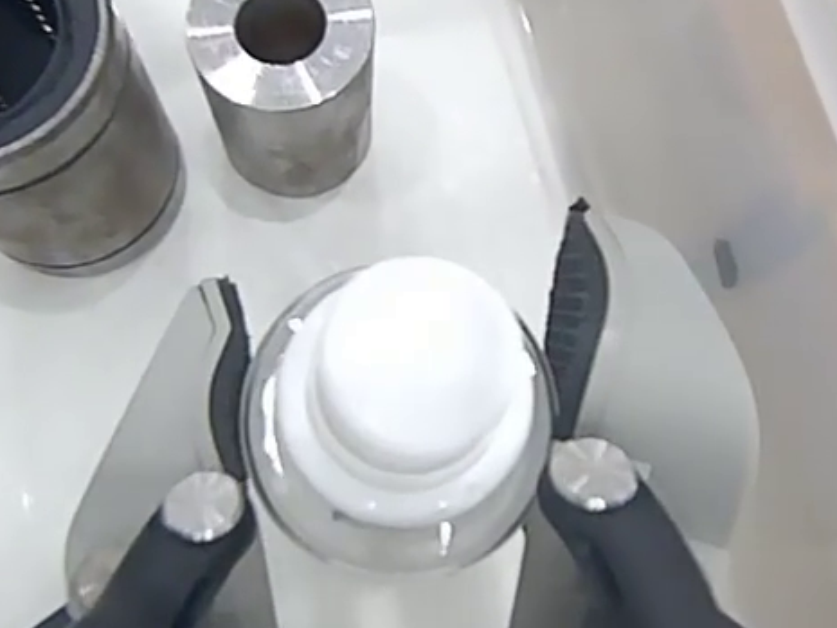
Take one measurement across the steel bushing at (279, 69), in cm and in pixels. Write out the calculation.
Physical span ≈ 3.6 cm
Endpoints: (191, 65), (372, 75)
Span in pixels = √((372 − 191)² + (75 − 65)²) = 181 px
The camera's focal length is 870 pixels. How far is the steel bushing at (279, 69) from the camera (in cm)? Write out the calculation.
Depth = focal length × physical span / span in pixels = 870 × 3.6 / 181 = 17.3 cm
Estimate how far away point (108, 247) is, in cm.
19.6
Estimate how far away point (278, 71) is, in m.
0.170
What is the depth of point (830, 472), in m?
0.143
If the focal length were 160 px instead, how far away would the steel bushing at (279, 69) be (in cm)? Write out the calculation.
Depth = focal length × physical span / span in pixels = 160 × 3.6 / 181 = 3.2 cm
